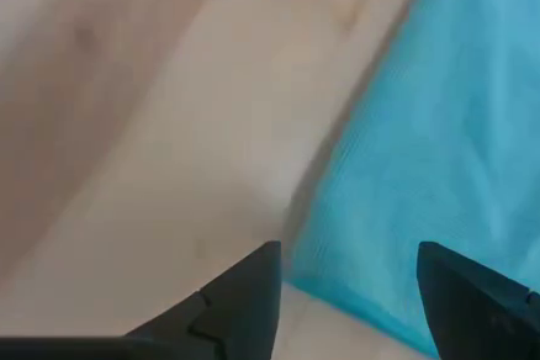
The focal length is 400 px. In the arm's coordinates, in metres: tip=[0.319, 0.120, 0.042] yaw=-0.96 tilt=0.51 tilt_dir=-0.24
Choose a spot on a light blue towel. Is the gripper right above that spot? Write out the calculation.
Light blue towel: pixel (539, 79)
Going straight down, the gripper lands at: (284, 229)
Error right in the image ≈ 0.141 m
Error up in the image ≈ 0.072 m
Image right, in the arm's axes = (cos(yaw), sin(yaw)) = (cos(-0.96), sin(-0.96)) = (0.574, -0.819)
Image up, in the arm's axes = (-sin(yaw), cos(yaw)) = (0.819, 0.574)
Move = error right × image right + error up × image up = 0.141 × (0.574, -0.819) + 0.072 × (0.819, 0.574) = (0.140, -0.074) m
Target = tip + move = (0.319, 0.120) + (0.140, -0.074) = (0.459, 0.046) m
Distance to move = √(0.140² + (-0.074)²) = 0.158 m
Lined up (within 0.02 m)? 0.158 ≥ 0.02, so no
